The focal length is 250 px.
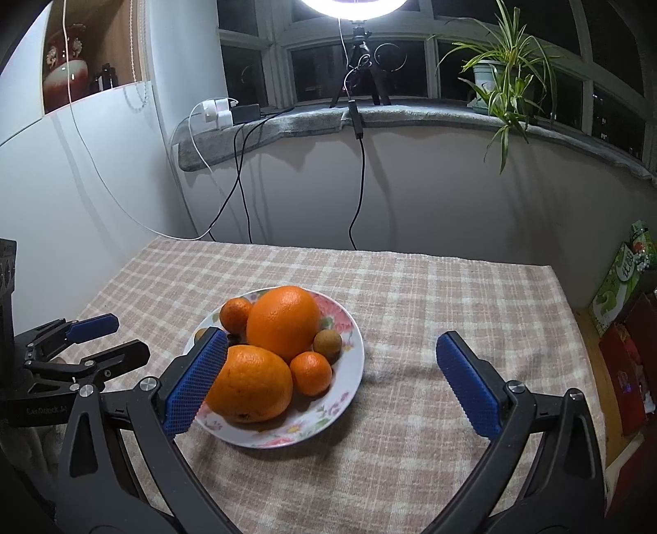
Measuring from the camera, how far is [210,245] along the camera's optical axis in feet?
1.43

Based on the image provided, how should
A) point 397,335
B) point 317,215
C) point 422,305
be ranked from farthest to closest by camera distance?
1. point 317,215
2. point 422,305
3. point 397,335

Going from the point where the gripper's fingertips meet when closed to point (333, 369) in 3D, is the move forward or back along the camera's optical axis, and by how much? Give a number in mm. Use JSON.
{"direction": "forward", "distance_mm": 80}

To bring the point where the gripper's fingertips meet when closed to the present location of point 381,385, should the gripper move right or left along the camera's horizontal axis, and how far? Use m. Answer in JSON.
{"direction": "right", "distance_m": 0.045}

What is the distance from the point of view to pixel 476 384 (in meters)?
0.07

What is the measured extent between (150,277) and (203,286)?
14.5 cm

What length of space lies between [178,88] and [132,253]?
44.9 centimetres

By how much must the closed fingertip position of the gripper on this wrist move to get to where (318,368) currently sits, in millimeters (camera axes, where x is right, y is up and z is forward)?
(-10, -49, 58)

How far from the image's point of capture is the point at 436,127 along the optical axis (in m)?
0.36

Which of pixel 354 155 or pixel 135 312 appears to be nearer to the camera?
pixel 135 312

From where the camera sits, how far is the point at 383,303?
0.29 metres

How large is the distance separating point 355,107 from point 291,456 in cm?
46.3

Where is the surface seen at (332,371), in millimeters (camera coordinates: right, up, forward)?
(2, -98, 206)

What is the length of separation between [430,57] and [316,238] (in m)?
0.97

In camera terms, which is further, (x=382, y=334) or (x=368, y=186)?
(x=368, y=186)

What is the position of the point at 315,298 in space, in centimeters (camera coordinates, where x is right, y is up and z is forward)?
(-1.5, -4.1, 26.5)

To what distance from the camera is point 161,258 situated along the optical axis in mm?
430

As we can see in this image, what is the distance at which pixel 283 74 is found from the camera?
3.121 feet

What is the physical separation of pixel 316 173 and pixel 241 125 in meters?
0.19

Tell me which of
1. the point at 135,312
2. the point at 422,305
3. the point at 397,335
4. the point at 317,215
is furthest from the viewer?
the point at 317,215

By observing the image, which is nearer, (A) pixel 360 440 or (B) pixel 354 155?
(A) pixel 360 440

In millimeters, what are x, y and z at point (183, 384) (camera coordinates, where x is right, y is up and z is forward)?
(-49, -42, 67)

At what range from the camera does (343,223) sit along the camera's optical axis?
523mm

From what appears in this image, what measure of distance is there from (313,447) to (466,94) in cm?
124.6

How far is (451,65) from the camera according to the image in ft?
2.48

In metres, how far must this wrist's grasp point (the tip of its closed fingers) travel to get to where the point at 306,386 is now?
0.09

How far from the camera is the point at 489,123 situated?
315 millimetres
